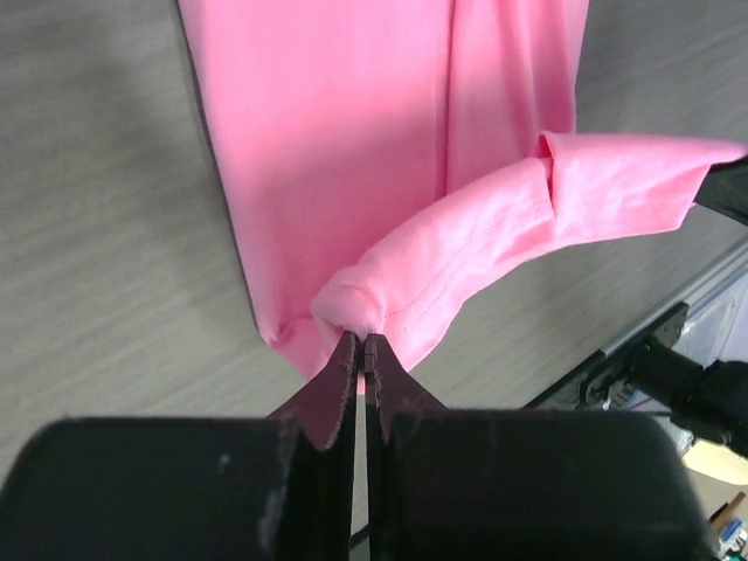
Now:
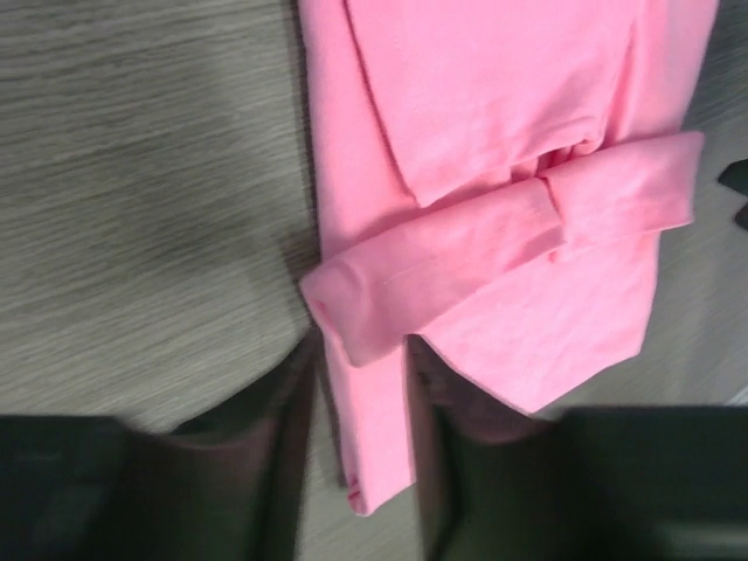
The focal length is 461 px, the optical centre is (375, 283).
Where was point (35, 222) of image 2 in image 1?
out of view
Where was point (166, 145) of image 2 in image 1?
out of view
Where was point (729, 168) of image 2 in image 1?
out of view
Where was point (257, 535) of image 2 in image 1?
on the gripper
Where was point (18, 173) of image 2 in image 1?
out of view
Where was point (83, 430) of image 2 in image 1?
on the gripper
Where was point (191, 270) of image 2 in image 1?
out of view
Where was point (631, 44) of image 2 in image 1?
out of view
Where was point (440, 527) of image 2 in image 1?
on the gripper
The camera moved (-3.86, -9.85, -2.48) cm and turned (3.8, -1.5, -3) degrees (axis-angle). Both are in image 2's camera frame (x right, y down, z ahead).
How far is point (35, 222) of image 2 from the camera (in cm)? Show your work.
Same point in image 1: out of view, so can't triangulate
Estimated depth ≈ 13.4 cm
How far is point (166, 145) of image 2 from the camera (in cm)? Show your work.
Same point in image 1: out of view, so can't triangulate
Estimated depth ≈ 14.4 cm
